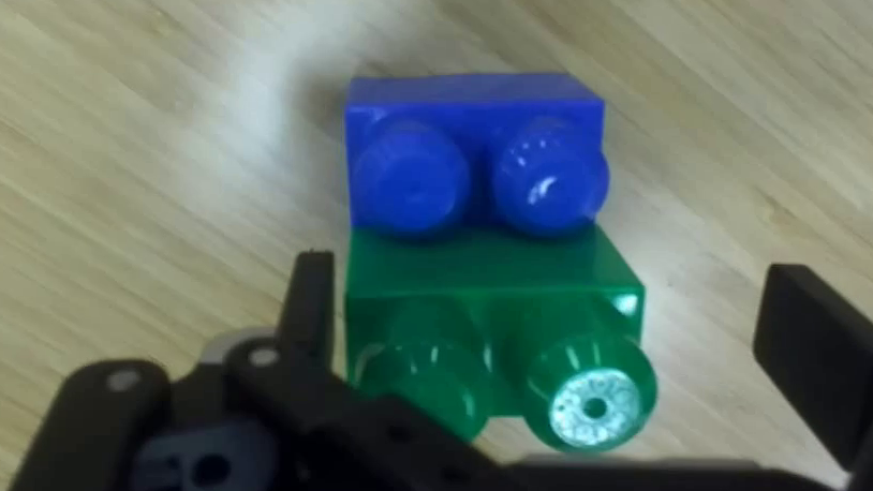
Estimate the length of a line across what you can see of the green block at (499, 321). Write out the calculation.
True size ~ 4.1 cm
Edge pixels: (499, 229), (501, 415)
Apparent size = sqrt((501 - 499)**2 + (415 - 229)**2) = 186 px
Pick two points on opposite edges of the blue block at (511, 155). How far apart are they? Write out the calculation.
True size ~ 5.5 cm
Edge pixels: (348, 155), (603, 155)
Apparent size = 603 - 348 = 255 px
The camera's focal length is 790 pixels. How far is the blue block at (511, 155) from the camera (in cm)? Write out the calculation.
Depth = focal length * true size / apparent size = 790 * 5.5 / 255 = 17.0 cm
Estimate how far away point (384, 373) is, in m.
0.145
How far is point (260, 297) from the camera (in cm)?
24.0
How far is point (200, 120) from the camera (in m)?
0.221
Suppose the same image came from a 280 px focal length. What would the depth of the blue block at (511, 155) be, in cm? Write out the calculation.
Depth = focal length * true size / apparent size = 280 * 5.5 / 255 = 6.0 cm
